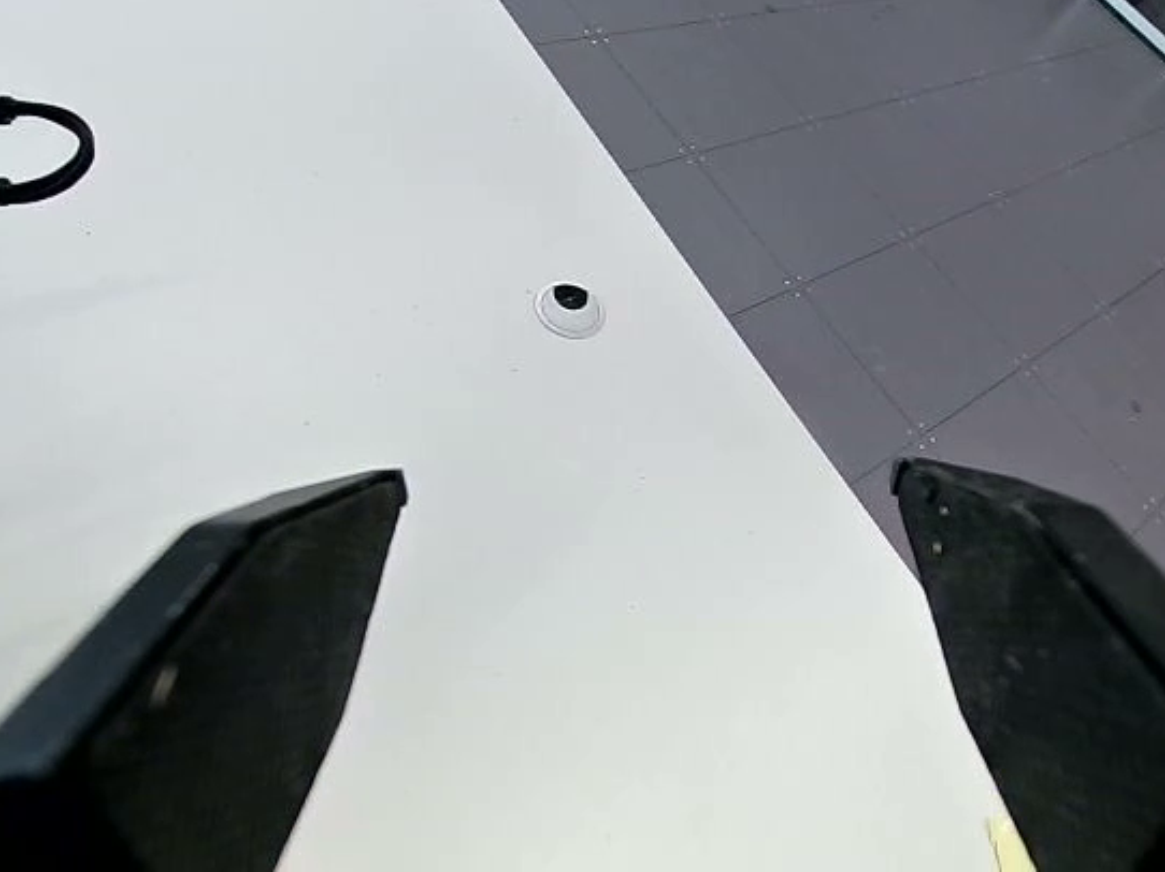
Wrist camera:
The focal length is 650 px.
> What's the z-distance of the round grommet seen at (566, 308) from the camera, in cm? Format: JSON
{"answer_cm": 52.3}
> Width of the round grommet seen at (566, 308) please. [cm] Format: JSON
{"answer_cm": 5.3}
